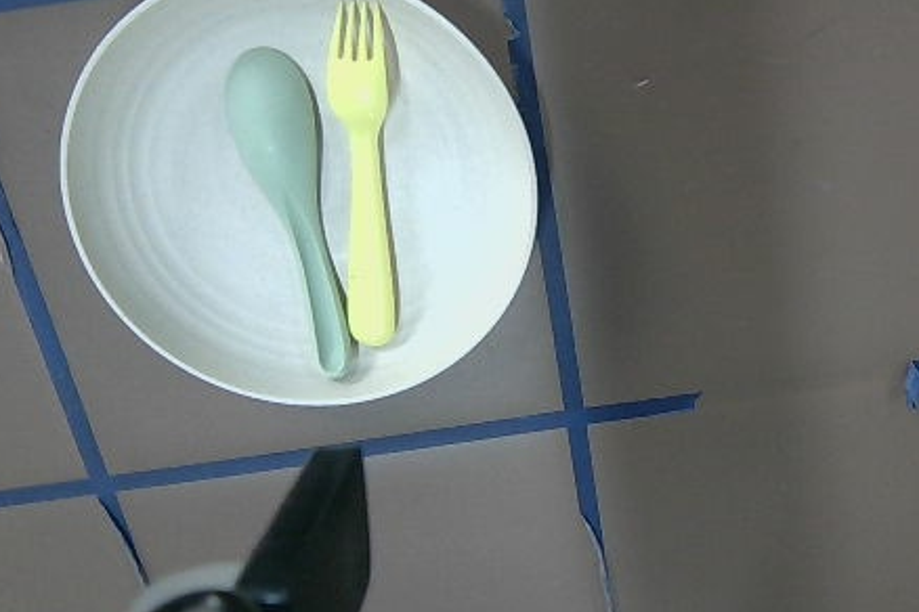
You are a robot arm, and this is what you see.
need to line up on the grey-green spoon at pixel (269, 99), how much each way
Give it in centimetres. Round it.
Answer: left: 15 cm, up: 4 cm
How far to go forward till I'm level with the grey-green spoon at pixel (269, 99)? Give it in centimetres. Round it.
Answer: 26 cm
